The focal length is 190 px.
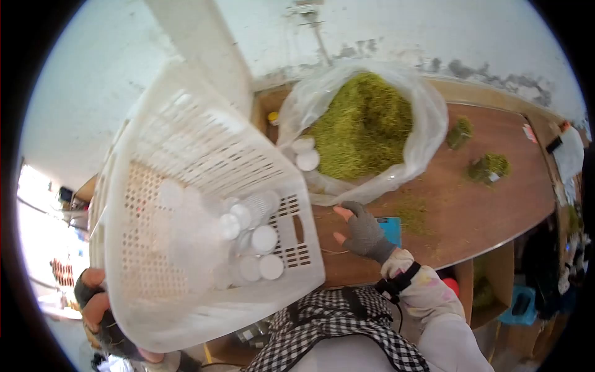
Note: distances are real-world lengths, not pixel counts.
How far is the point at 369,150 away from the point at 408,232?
31.3 cm

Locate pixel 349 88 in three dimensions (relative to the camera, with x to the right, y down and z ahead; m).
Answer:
(0.145, -0.351, 0.576)

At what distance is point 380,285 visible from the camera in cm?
37.7

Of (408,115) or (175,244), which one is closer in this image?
(175,244)

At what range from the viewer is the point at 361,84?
0.54 meters

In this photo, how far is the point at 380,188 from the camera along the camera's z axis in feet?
1.85

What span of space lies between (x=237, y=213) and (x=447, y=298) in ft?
2.00

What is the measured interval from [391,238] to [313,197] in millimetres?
290

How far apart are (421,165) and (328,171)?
1.087 ft

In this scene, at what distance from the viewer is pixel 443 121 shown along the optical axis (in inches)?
20.08

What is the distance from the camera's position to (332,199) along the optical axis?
61.0 centimetres

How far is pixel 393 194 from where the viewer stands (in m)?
0.61

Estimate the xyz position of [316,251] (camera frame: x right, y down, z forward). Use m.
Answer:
(0.026, 0.184, 0.557)

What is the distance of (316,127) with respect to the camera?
688 millimetres

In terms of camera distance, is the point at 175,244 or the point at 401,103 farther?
the point at 401,103

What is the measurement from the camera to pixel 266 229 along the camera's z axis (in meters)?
0.60

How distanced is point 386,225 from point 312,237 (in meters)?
0.24

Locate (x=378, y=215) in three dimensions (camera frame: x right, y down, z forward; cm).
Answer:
(23.5, 8.2, 60.1)

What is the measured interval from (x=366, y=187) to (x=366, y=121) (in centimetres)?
25.0

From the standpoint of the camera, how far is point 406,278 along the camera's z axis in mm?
359
